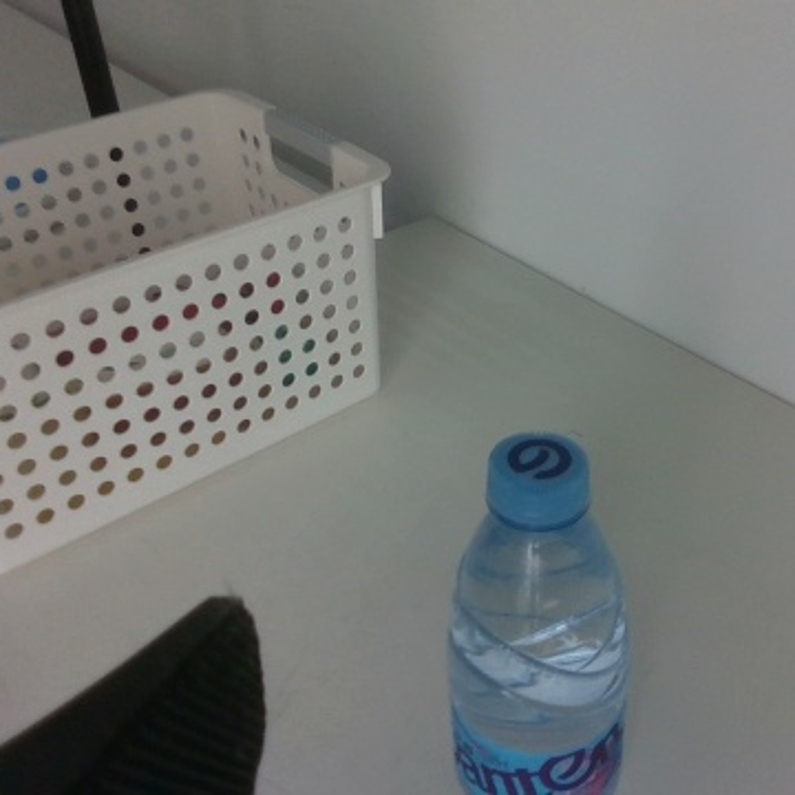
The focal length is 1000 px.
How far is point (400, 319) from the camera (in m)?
0.685
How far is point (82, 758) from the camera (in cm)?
7.9
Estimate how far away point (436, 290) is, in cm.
71.9
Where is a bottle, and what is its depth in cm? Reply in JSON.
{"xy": [537, 606], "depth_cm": 29.8}
